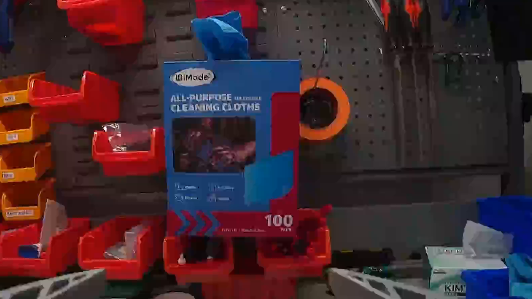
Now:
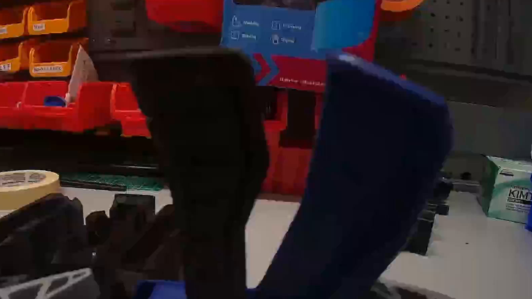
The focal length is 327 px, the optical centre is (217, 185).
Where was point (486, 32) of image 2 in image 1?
[409, 137]
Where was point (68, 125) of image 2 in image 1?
[41, 272]
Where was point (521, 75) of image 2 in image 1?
[449, 167]
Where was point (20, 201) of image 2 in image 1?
out of view
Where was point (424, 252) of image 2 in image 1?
out of view
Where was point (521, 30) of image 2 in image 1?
[443, 127]
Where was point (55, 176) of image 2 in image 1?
out of view
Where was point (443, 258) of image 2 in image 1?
out of view
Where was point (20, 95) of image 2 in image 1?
out of view
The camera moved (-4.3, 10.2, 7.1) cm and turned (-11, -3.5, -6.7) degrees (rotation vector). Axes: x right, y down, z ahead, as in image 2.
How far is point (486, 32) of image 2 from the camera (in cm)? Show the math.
In image 1: (409, 137)
Lens distortion: too large to triangulate
Depth by eye ≈ 46.7 cm
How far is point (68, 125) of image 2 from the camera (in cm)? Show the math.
In image 1: (41, 272)
Lens distortion: too large to triangulate
Depth by eye ≈ 48.9 cm
